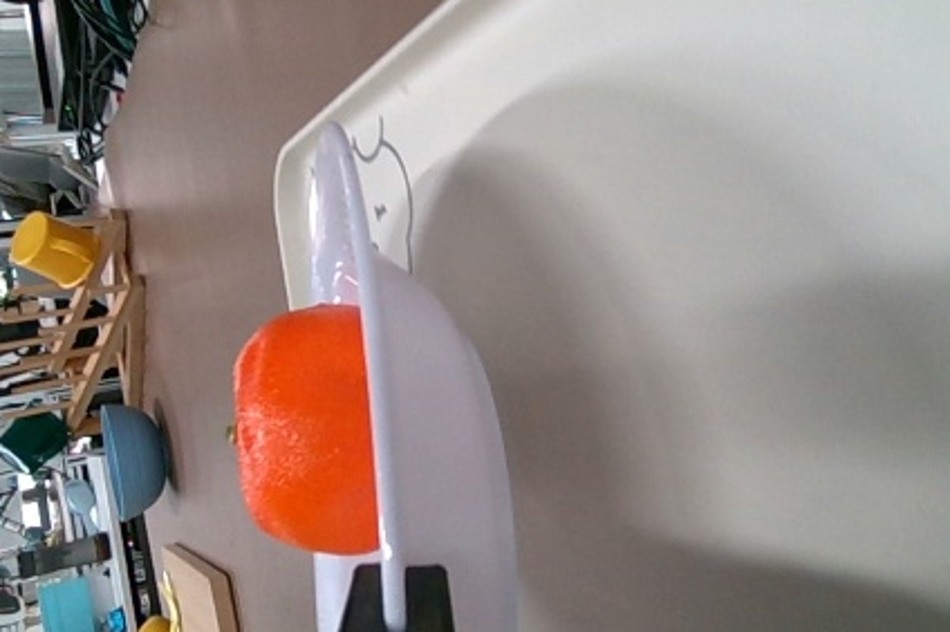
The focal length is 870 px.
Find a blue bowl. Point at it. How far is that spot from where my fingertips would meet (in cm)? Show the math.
Where the fingertips would meet: pixel (407, 610), depth ≈ 16.4 cm
Blue bowl: pixel (137, 460), depth ≈ 95.0 cm
Forward = object depth - fingertip depth = 95.0 - 16.4 = 78.6 cm
Right of the fingertips ≈ -34.8 cm
Down from the fingertips ≈ 12.2 cm
Distance = sqrt(forward^2 + right^2 + down^2) = sqrt(78.6^2 + (-34.8)^2 + 12.2^2) = 86.8 cm
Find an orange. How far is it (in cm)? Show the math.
Pixel: (303, 397)
Edges: (292, 312), (312, 551)
Size in the image = sqrt((312 - 292)^2 + (551 - 312)^2) = 240 px
True size ≈ 6.2 cm
Depth = focal length * true size / size in the image = 870 * 6.2 / 240 = 22.5 cm
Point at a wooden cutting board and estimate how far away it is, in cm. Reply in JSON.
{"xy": [202, 588], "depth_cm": 79.2}
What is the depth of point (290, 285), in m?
0.41
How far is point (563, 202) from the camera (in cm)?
22.9
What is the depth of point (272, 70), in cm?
45.0
